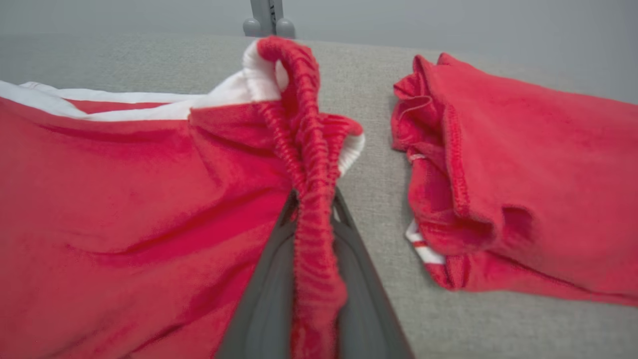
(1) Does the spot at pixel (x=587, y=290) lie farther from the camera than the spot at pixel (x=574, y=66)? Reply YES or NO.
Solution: NO
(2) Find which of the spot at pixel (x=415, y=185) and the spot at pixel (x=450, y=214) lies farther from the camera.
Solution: the spot at pixel (x=415, y=185)
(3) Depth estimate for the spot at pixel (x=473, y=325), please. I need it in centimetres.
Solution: about 11.7 centimetres
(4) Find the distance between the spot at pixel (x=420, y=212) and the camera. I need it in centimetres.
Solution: about 12.6 centimetres
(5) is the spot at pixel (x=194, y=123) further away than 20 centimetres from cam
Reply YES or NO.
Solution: NO
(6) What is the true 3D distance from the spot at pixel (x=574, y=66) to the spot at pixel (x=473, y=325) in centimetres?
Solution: about 66.5 centimetres
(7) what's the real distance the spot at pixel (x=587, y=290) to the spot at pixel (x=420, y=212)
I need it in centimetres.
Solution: about 9.9 centimetres
